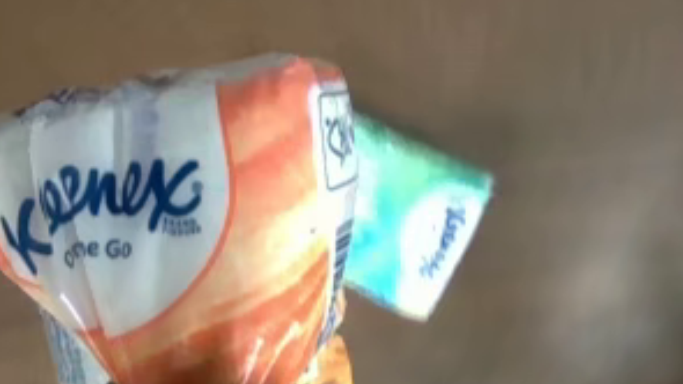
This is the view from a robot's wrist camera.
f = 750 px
<question>From the camera, how far is the point at column 545, row 315? Measure in cm. A rough figure will do.</question>
<answer>33cm</answer>
<question>What's the z-distance of the point at column 526, row 290 from the camera? Measure in cm. A rough figure will do.</question>
<answer>33cm</answer>
<question>What's the z-distance of the point at column 70, row 209 from the camera? Measure in cm. A rough figure will do.</question>
<answer>7cm</answer>
<question>The point at column 292, row 329 nearer to the lens than the point at column 501, row 49?</question>
<answer>yes</answer>
<question>What is the distance between the camera and the point at column 191, row 341? Measure in cm. A rough figure will do.</question>
<answer>8cm</answer>
<question>Find the distance between the point at column 160, row 297 and the camera. Measure in cm. A rough figure will do.</question>
<answer>7cm</answer>
<question>Work out how far the point at column 191, row 341 is from the point at column 545, row 315. Measure in cm. A rough figure will do.</question>
<answer>28cm</answer>
